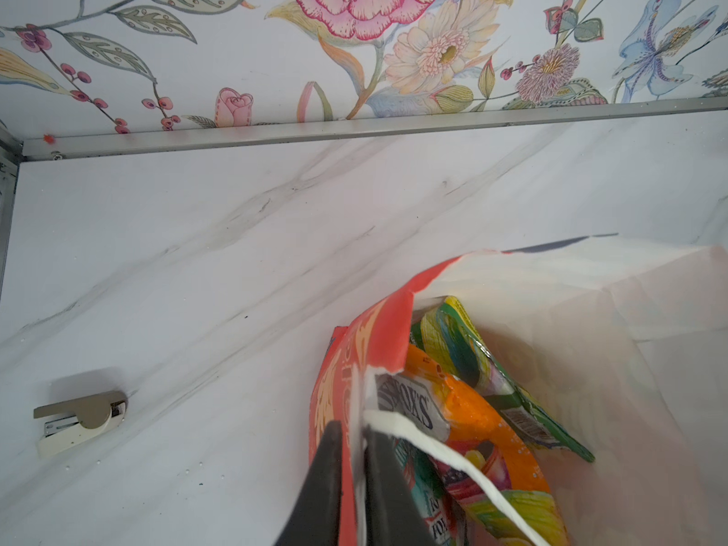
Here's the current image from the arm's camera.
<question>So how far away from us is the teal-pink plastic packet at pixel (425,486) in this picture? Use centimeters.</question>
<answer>Roughly 20.7 cm.</answer>
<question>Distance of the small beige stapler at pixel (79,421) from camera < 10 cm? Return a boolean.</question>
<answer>False</answer>
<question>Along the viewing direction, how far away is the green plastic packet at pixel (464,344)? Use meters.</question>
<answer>Roughly 0.198 m.</answer>
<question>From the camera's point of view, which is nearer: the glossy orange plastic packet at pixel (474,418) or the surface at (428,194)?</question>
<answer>The glossy orange plastic packet at pixel (474,418).</answer>
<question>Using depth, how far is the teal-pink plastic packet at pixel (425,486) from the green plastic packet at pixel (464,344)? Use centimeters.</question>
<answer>Roughly 9.3 cm.</answer>
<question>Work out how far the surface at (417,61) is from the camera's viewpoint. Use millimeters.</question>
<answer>Roughly 378 mm.</answer>
